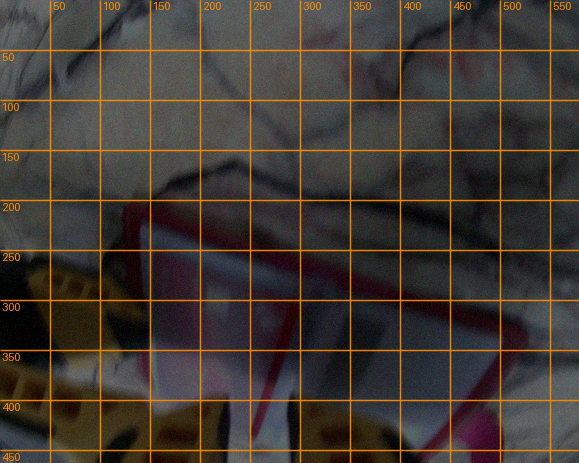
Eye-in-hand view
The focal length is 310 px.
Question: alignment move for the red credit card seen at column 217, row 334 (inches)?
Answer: 0.7 in left, 0.2 in up

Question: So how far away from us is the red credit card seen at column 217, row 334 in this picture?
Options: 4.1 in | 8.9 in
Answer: 4.1 in

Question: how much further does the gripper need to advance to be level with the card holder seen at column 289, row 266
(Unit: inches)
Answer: 0.7 in

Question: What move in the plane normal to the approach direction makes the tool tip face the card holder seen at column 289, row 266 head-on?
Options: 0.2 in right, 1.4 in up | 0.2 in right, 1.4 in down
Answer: 0.2 in right, 1.4 in up

